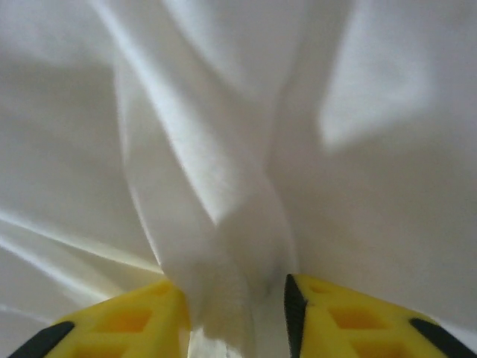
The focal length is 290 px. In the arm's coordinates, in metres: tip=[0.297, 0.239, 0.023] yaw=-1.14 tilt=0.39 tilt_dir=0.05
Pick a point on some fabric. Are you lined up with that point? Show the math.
Fabric: pixel (291, 184)
Spot straight below the gripper: (239, 290)
Gap right in the image ≈ 0.018 m
Gap up in the image ≈ 0.032 m
Image right, in the arm's axes = (cos(yaw), sin(yaw)) = (cos(-1.14), sin(-1.14)) = (0.418, -0.909)
Image up, in the arm's axes = (-sin(yaw), cos(yaw)) = (0.909, 0.418)
Move = gap right · image right + gap up · image up = 0.018 · (0.418, -0.909) + 0.032 · (0.909, 0.418) = (0.037, -0.003) m
New position = tip + move = (0.297, 0.239) + (0.037, -0.003) = (0.334, 0.236) m
Length of the move = √(0.037² + (-0.003)²) = 0.037 m
Lined up (within 0.02 m)? 0.037 ≥ 0.02, so no
